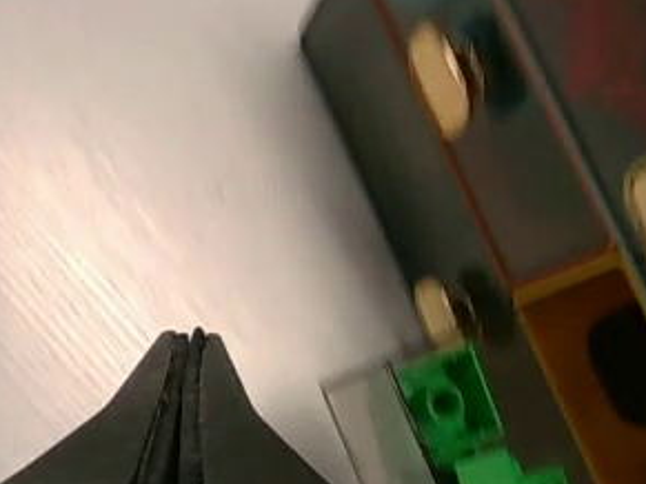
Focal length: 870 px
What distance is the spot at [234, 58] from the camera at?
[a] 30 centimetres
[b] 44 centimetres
[b]
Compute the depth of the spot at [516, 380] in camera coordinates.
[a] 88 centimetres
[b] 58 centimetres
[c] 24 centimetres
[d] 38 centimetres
[d]
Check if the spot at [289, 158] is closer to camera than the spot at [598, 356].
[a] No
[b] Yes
[a]
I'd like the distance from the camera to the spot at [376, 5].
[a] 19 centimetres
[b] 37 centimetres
[b]
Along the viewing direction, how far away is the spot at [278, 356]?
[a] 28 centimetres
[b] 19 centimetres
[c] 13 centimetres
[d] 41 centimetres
[d]
